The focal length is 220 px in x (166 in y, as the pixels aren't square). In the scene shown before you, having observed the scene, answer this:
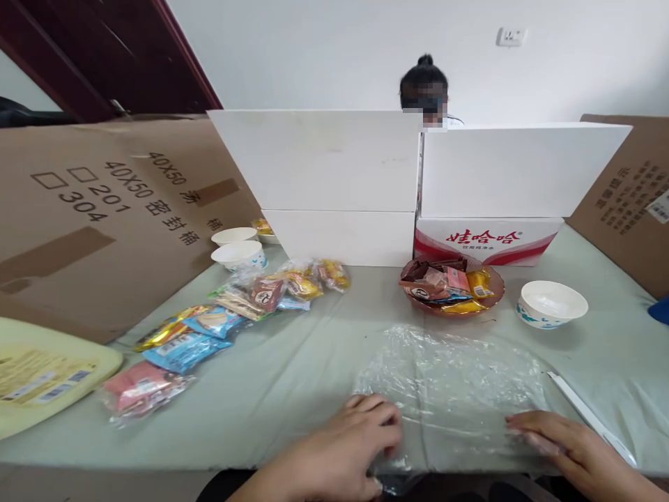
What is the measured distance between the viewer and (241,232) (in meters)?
0.78

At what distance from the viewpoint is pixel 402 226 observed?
1.592ft

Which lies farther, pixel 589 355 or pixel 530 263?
pixel 530 263

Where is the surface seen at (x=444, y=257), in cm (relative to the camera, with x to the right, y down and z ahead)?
(27.7, 2.1, 50.3)

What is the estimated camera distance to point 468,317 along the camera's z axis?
0.40 metres

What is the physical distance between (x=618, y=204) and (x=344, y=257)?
0.80 meters

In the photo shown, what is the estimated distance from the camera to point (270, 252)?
808mm

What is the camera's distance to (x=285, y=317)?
523 mm

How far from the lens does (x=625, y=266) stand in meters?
0.37

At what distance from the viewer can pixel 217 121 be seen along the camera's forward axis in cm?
44.2

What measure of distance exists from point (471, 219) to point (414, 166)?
0.21 meters

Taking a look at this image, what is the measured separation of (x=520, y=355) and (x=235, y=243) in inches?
29.79

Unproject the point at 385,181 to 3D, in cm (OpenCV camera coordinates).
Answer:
(9.8, -17.6, 41.3)

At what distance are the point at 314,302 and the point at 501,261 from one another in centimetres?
50.8

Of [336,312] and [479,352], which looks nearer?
[479,352]

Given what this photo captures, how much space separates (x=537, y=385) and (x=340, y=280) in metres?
0.46

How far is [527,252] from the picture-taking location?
0.45 m

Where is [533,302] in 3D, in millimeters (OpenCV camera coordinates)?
(377, 133, 326)

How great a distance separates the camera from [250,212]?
0.86m

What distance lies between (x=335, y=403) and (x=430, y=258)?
41.0 centimetres
